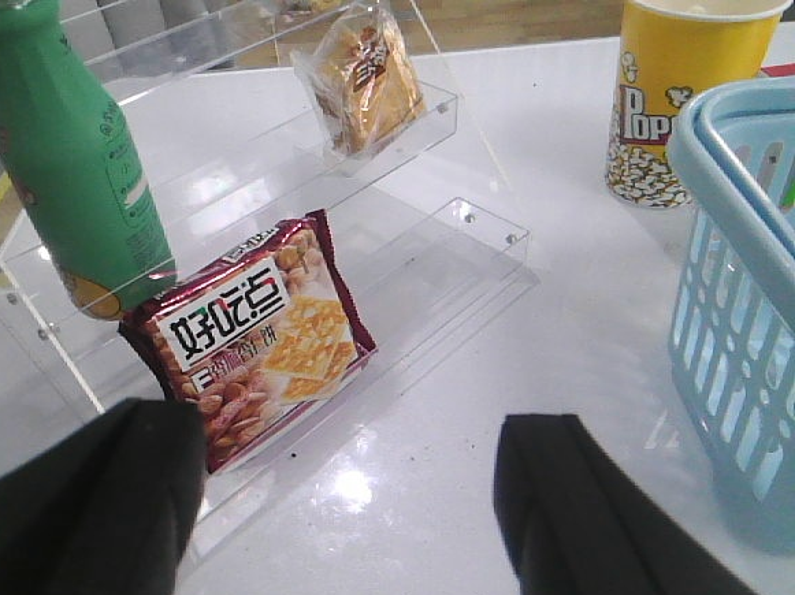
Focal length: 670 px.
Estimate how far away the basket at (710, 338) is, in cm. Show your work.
Real size: about 23.0 cm
Opposite edges: (731, 84), (731, 483)
Apparent size = 483 - 84 = 399 px
Distance = focal length * real size / apparent size = 670 * 23.0 / 399 = 38.6 cm
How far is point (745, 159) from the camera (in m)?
0.40
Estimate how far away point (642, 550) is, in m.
0.08
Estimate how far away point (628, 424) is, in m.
0.45
